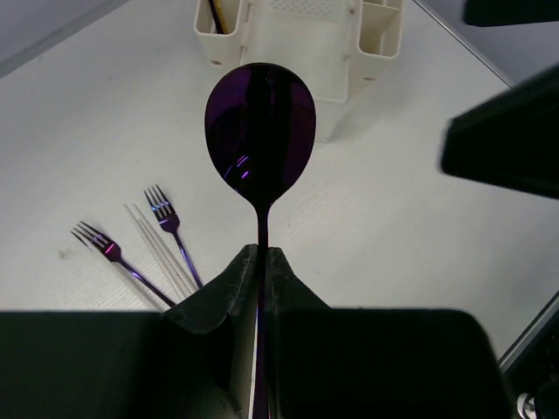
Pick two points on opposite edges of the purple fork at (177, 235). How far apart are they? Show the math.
Actual size ~ 11.7 cm
Endpoints: (151, 189), (196, 269)
Apparent size = sqrt((196 - 151)**2 + (269 - 189)**2) = 92 px
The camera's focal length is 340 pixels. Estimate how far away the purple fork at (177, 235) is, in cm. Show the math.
Distance = focal length * actual size / apparent size = 340 * 11.7 / 92 = 43.2 cm
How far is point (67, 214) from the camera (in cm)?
41.7
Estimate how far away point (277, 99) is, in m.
0.113
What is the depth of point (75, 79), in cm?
46.0
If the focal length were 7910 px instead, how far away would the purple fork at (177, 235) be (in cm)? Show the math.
Distance = focal length * actual size / apparent size = 7910 * 11.7 / 92 = 1005.9 cm
